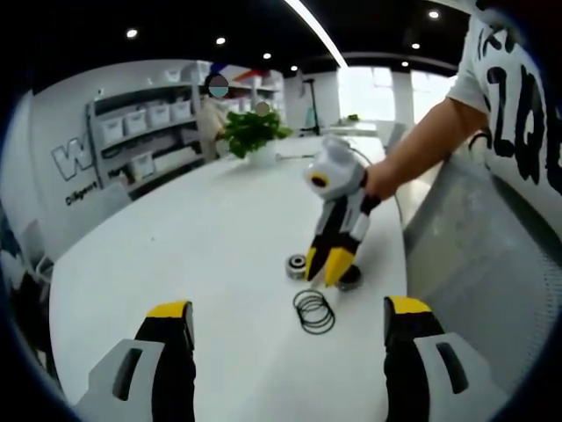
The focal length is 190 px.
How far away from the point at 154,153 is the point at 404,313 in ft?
9.61

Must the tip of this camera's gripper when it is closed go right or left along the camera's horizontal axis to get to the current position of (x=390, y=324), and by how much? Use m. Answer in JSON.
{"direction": "right", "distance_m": 0.050}

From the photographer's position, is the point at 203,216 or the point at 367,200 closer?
the point at 367,200

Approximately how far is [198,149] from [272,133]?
7.361 feet

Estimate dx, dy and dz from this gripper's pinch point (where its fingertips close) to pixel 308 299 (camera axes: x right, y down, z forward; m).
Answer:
(0.028, 0.059, 0.126)

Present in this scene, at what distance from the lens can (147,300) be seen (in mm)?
243

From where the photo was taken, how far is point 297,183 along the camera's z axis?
64.3cm

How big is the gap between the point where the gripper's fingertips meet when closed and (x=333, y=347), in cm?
12.2

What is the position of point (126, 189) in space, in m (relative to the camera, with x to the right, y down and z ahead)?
(-1.832, -0.293, 1.546)

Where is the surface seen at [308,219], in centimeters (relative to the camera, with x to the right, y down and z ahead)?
(5.2, 1.0, 42.6)

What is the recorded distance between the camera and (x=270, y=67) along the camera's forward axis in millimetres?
3719

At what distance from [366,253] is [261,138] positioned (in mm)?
710

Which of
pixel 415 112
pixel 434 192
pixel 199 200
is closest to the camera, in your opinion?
pixel 434 192

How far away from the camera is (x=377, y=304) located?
0.21 m

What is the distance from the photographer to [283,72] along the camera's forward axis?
409.4 centimetres

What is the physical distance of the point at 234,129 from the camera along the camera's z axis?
0.78m

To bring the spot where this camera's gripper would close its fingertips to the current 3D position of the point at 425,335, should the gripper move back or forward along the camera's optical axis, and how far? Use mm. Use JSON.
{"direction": "back", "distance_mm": 62}

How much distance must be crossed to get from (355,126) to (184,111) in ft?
10.40

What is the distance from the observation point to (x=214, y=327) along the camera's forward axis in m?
0.21

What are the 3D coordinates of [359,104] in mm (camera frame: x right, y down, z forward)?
(1931, -2899, 3995)

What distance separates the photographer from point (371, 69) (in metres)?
3.40

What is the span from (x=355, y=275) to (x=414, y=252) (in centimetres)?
17.0

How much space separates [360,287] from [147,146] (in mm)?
2841

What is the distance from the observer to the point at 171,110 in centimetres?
172.4

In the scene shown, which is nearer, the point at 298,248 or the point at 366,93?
the point at 298,248

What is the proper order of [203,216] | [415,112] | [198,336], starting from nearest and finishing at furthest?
1. [198,336]
2. [203,216]
3. [415,112]
